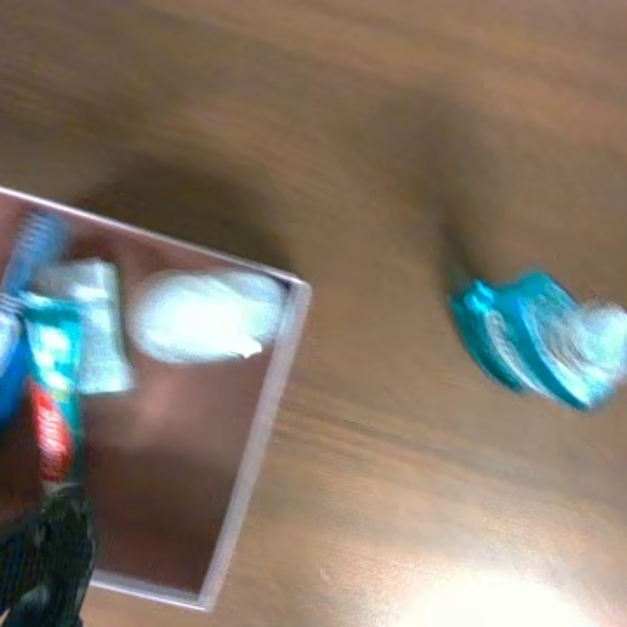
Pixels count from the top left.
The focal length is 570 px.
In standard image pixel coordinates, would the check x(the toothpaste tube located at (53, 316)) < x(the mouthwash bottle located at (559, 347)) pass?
Yes
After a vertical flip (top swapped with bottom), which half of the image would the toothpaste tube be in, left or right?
Left
